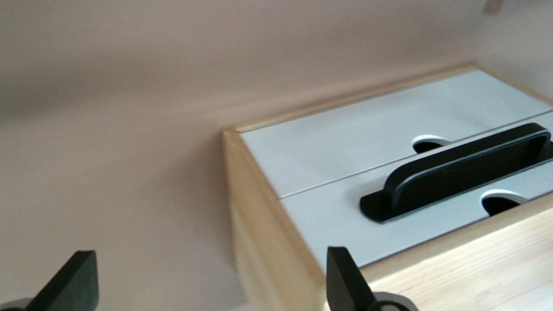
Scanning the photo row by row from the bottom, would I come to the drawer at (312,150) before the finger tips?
no
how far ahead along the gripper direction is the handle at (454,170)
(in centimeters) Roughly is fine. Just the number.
15
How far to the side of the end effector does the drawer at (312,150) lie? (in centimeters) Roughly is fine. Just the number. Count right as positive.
8
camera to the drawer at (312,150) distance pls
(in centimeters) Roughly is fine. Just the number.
37
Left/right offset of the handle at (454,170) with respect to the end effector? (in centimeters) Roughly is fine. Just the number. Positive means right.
18
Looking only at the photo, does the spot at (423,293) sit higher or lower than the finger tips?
lower
